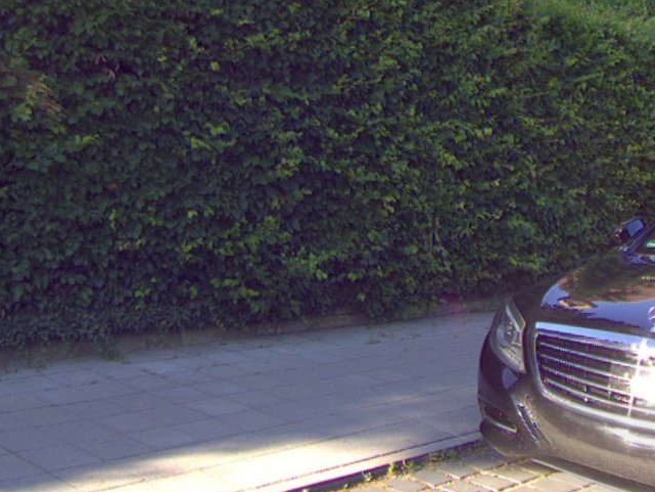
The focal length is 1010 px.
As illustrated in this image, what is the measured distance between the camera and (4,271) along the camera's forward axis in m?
5.98

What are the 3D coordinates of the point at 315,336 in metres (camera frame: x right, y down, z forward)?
(-0.11, 0.64, 7.68)

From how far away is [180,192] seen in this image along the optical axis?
22.0 ft

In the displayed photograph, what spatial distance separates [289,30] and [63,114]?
1.82 meters

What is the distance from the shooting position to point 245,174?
709 cm

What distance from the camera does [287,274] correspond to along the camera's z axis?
7511mm

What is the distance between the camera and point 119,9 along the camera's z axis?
6.07 m

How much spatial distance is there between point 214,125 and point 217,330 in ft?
5.28

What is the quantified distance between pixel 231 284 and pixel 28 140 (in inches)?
77.2

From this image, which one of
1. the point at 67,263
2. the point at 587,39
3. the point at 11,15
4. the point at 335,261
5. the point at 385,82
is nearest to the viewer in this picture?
the point at 11,15

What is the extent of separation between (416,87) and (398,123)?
329 mm

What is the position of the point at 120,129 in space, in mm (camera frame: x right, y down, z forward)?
(-1331, -715, 6346)

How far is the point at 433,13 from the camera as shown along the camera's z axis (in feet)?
27.3

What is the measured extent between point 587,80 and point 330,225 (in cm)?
362

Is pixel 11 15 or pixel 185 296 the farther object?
pixel 185 296

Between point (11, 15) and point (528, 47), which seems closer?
point (11, 15)

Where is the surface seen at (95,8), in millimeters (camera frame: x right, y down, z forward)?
(-1417, -1389, 6001)

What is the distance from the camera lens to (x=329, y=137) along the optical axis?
748 centimetres

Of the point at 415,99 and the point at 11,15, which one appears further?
the point at 415,99

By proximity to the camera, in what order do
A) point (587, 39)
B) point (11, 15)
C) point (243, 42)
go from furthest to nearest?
point (587, 39)
point (243, 42)
point (11, 15)

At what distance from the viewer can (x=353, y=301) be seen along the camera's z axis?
8416 mm

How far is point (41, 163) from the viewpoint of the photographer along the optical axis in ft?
19.3

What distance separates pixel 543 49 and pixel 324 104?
2791 mm
